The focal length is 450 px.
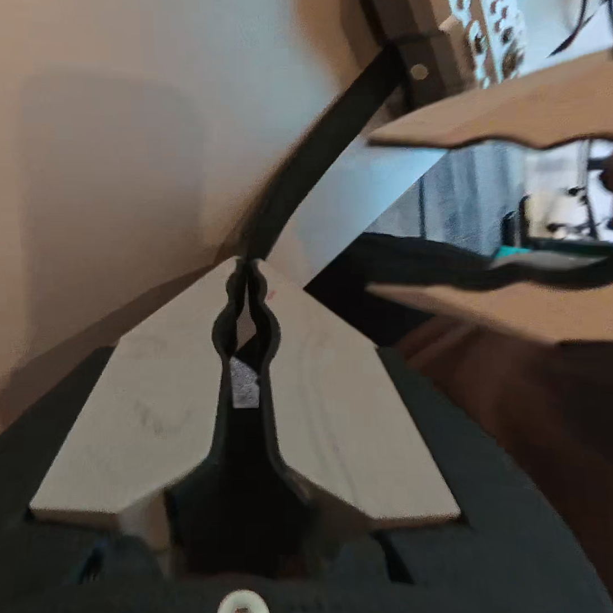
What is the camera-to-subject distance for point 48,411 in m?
0.075

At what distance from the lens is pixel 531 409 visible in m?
0.236

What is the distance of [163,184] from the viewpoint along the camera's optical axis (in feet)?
0.437

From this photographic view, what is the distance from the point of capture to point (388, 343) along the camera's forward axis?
1.039 feet

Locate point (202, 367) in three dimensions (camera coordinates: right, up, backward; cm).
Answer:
(-2.2, -1.2, -8.9)

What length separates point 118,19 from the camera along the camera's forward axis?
0.374ft

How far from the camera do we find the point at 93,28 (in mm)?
109

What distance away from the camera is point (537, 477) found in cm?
21.3

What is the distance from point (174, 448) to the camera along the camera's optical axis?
7.1 centimetres

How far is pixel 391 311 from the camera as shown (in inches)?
13.08

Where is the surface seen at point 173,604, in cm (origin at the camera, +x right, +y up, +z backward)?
(-1.5, -3.4, -4.9)
